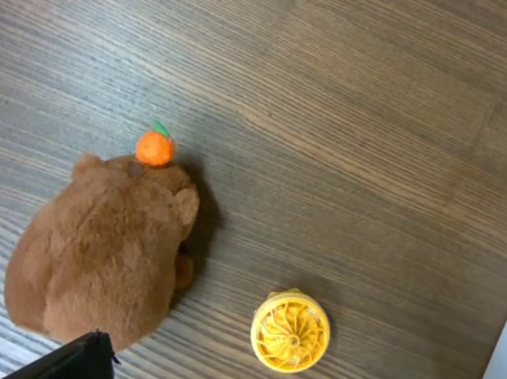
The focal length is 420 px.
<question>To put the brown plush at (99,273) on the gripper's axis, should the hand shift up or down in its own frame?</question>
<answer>Down</answer>
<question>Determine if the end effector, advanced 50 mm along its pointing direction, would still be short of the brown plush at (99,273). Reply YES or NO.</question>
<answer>YES</answer>
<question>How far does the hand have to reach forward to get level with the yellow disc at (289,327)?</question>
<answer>About 136 mm</answer>
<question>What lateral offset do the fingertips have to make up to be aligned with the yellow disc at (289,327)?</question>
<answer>Left 18 mm</answer>
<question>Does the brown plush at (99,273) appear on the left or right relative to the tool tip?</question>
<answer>Left</answer>
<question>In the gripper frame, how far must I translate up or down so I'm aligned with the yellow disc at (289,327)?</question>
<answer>Down 116 mm</answer>
